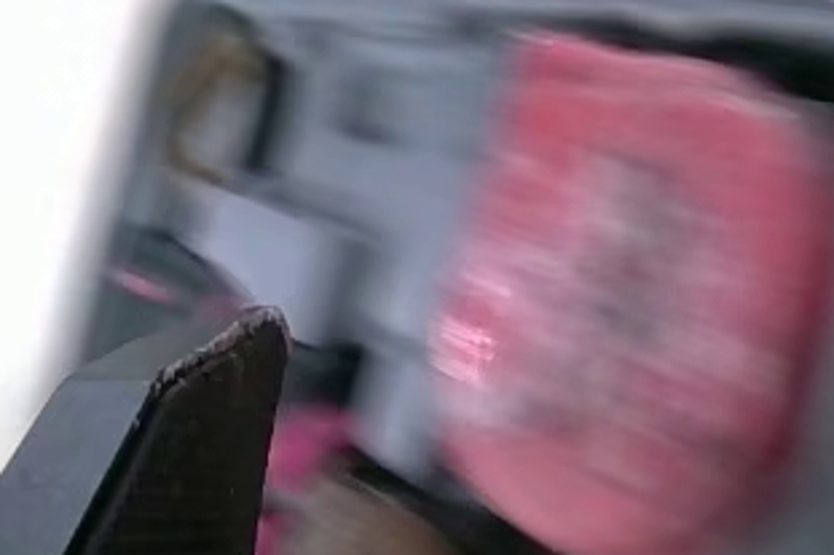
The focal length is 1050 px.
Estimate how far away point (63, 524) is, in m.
0.06
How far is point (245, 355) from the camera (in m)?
0.09
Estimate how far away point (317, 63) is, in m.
0.19
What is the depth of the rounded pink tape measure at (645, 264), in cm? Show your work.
Real span ≈ 5.1 cm
Edge pixels: (565, 552), (702, 62)
Apparent span = √((702 - 565)² + (552 - 62)²) = 509 px
Depth = focal length · real span / apparent span = 1050 · 5.1 / 509 = 10.5 cm
